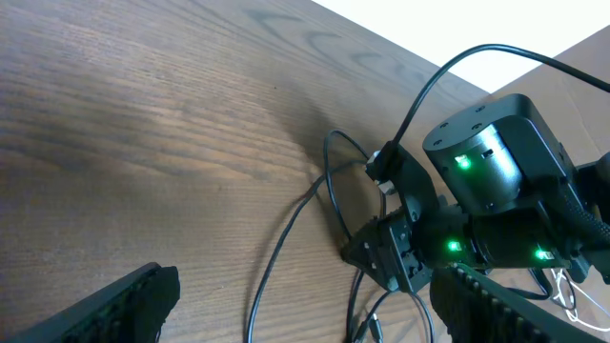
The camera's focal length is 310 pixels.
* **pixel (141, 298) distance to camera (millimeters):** 80
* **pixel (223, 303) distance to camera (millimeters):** 259
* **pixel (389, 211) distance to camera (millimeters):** 443
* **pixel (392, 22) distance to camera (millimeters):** 640
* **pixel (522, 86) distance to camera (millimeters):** 950
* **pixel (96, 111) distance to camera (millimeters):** 258
